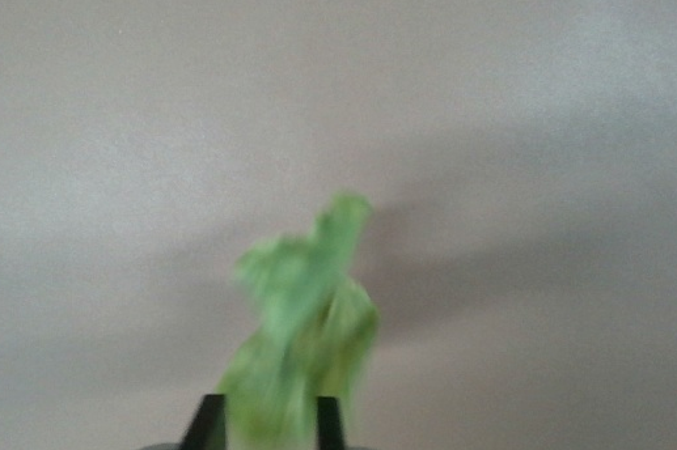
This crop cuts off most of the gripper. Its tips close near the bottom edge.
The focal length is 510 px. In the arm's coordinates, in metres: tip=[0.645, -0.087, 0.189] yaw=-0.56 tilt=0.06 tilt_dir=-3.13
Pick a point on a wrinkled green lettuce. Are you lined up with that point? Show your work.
Wrinkled green lettuce: pixel (307, 351)
Where the gripper would land: (279, 397)
Offset right in the image ≈ 0.010 m
Offset up in the image ≈ 0.013 m
Image right, in the arm's axes = (cos(yaw), sin(yaw)) = (cos(-0.56), sin(-0.56)) = (0.847, -0.531)
Image up, in the arm's axes = (-sin(yaw), cos(yaw)) = (0.531, 0.847)
Move = offset right × image right + offset up × image up = 0.010 × (0.847, -0.531) + 0.013 × (0.531, 0.847) = (0.015, 0.006) m
Goal = tip + move = (0.645, -0.087) + (0.015, 0.006) = (0.660, -0.081) m
Distance to move = √(0.015² + 0.006²) = 0.016 m
Lined up (within 0.02 m)? 0.016 < 0.02, so yes
